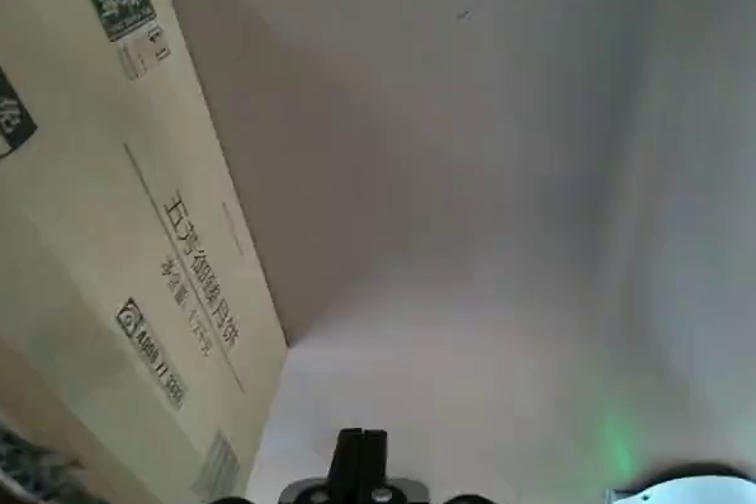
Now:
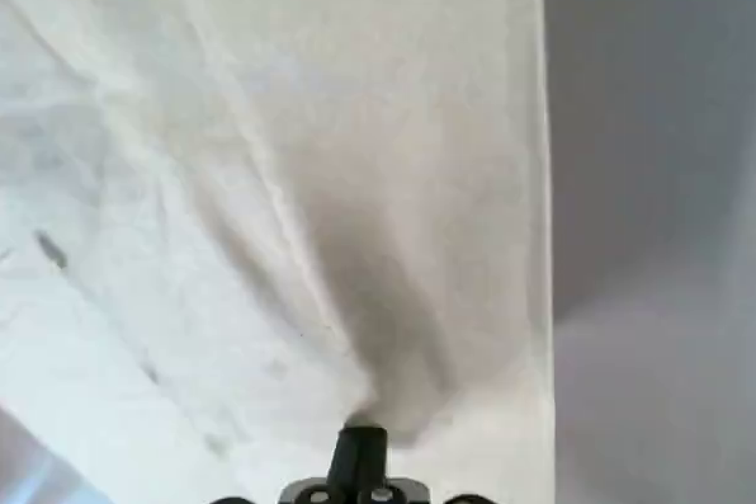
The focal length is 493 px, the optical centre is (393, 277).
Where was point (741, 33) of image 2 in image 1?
[359, 146]
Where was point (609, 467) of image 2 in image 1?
hidden
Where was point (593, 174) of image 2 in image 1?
[287, 233]
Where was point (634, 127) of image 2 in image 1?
[307, 202]
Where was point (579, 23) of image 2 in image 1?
[244, 126]
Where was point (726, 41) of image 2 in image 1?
[351, 150]
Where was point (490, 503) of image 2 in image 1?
on the gripper
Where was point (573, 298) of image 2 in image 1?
[301, 325]
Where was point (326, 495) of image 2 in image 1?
on the gripper
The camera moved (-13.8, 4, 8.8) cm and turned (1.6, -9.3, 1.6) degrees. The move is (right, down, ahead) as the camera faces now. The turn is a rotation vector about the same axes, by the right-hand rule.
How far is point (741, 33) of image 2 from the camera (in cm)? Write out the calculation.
Match in image 1: (359, 146)
Lens distortion: small
Corrected for the turn = (359, 146) rotated by (-1.6, 9.3, -1.6) degrees = (436, 160)
Disparity in x = 436 − 741 = -305 px
Pixels from centre = 436 − 393 = 43 px
Depth = (focal length × move right − pixels from centre × move ahead) ÷ disparity = (493 × (-13.8) − 43 × 8.8) ÷ (-305) = (-6803.4 − 378.4) ÷ (-305) = -7181.8 ÷ (-305) = 23.5 cm
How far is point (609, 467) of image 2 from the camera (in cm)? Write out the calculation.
Match in image 1: hidden, so can't triangulate
Depth by eye ≈ 47.2 cm
